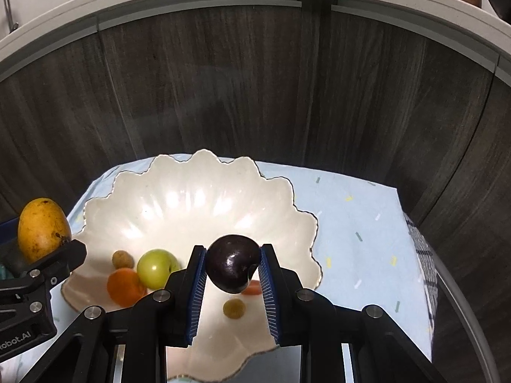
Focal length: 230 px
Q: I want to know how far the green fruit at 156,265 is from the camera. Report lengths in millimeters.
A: 223 millimeters
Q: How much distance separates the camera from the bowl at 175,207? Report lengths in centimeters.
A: 32.1 centimeters
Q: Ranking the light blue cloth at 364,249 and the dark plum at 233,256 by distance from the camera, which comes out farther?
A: the light blue cloth
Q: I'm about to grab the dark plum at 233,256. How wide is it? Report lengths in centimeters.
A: 2.5 centimeters
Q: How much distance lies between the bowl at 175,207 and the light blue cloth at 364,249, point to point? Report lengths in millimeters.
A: 266 millimeters
